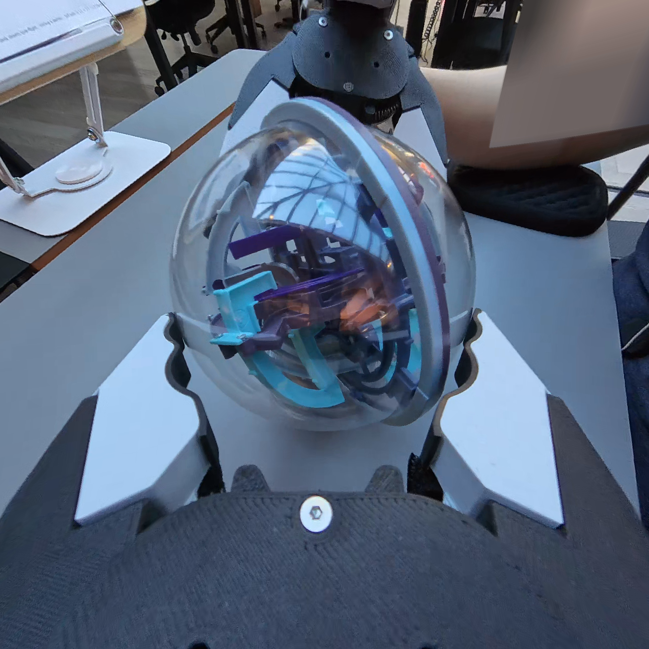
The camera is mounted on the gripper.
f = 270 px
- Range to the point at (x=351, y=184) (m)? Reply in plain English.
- The point at (x=351, y=184) lies at roughly 0.090 meters from the camera.
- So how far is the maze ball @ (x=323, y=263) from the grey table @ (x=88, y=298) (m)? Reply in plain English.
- The maze ball @ (x=323, y=263) and the grey table @ (x=88, y=298) sit about 0.317 meters from each other.
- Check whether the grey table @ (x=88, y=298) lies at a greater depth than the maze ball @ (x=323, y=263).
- yes
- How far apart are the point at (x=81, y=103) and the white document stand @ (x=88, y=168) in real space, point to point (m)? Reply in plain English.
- As the crow flies, the point at (x=81, y=103) to the white document stand @ (x=88, y=168) is 3.139 meters.
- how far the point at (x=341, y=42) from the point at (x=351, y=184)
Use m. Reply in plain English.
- The actual distance between the point at (x=341, y=42) and the point at (x=351, y=184) is close to 0.148 meters.
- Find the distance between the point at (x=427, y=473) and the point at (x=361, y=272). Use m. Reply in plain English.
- Between the point at (x=427, y=473) and the point at (x=361, y=272), the distance is 0.169 meters.
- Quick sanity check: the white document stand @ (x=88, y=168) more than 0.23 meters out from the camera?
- yes
